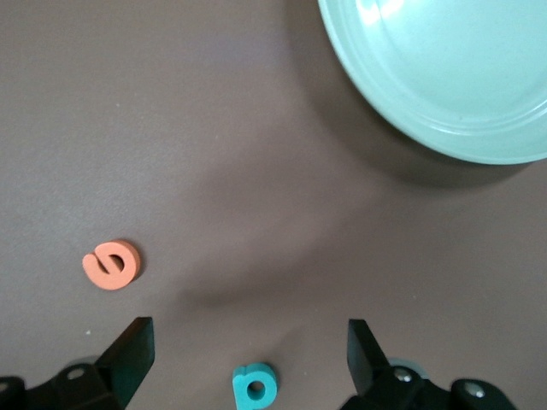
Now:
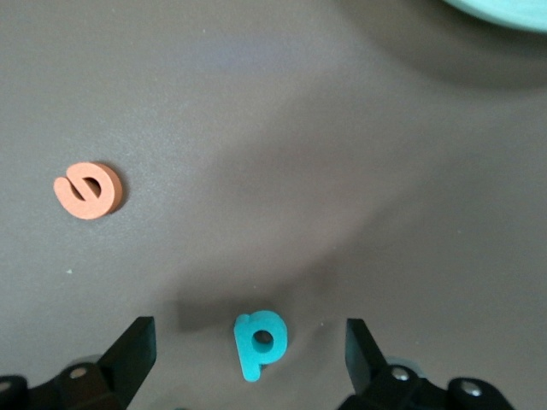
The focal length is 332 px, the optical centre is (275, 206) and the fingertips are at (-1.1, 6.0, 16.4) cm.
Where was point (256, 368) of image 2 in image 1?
out of view
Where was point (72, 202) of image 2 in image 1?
[98, 275]
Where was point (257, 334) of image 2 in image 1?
[252, 384]
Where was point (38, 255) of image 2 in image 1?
[62, 321]
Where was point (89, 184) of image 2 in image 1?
[114, 260]
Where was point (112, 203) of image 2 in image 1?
[133, 275]
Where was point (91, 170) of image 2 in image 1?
[116, 248]
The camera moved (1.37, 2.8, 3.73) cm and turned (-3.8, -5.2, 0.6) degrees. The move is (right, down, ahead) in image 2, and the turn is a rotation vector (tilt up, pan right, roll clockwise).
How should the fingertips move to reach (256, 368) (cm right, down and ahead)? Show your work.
Same point in image 1: out of view, so can't triangulate
Depth: about 15.8 cm
Right of the camera = (x - centre x) * depth / focal length = (256 - 275) * 15.8 / 332 = -0.9 cm
Down from the camera = (y - centre y) * depth / focal length = (368 - 206) * 15.8 / 332 = 7.7 cm
From the fingertips = (right, down, depth) - fingertips = (-0.9, 7.7, 15.8) - (-1.1, 6.0, 16.4) = (0.2, 1.7, -0.6) cm
Between the fingers? maybe
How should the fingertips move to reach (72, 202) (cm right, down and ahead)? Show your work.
Same point in image 1: (98, 275)
Lens distortion: small
Without the rotation = (98, 275) rotated by (3.8, 5.2, -0.6) degrees = (137, 251)
Disparity in x = 137 - 72 = 65 px
Pixels from centre = 137 - 275 = -138 px
Depth = (focal length * move right - pixels from centre * move ahead) / disparity = (332 * 1.37 - (-138) * 3.73) / 65 = (454.84 - (-514.74)) / 65 = 969.58 / 65 = 14.9 cm
Right of the camera = (x - centre x) * depth / focal length = (72 - 275) * 14.9 / 332 = -9.1 cm
Down from the camera = (y - centre y) * depth / focal length = (202 - 206) * 14.9 / 332 = -0.2 cm
From the fingertips = (right, down, depth) - fingertips = (-9.1, -0.2, 14.9) - (-1.1, 6.0, 16.4) = (-8.0, -6.2, -1.5) cm
Between the fingers? no
